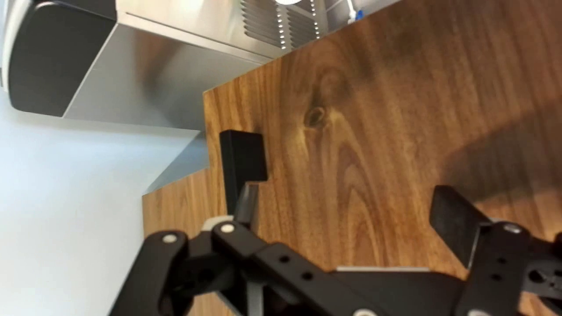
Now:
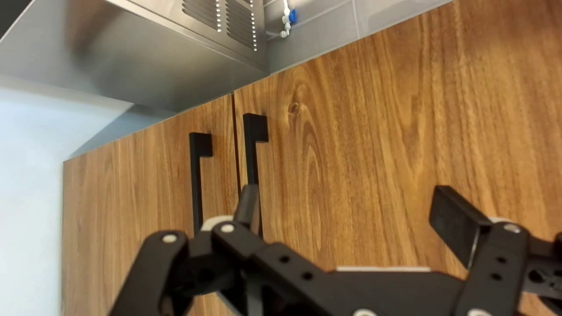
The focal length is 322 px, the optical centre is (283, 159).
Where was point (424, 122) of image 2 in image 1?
out of view
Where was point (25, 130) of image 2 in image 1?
[107, 166]
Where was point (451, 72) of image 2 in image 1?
out of view
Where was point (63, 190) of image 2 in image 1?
[144, 222]
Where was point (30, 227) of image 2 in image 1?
[118, 260]
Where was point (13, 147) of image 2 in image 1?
[99, 184]
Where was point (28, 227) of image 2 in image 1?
[116, 260]
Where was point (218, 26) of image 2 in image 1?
[282, 43]
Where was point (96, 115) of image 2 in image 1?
[169, 145]
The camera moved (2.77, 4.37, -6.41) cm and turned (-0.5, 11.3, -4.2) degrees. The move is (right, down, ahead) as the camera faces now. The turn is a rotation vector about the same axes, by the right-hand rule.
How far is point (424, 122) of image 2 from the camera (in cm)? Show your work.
Match in image 1: out of view, so can't triangulate
Estimated depth ≈ 29.4 cm
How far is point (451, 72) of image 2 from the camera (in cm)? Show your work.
Match in image 1: out of view, so can't triangulate
Estimated depth ≈ 28.3 cm
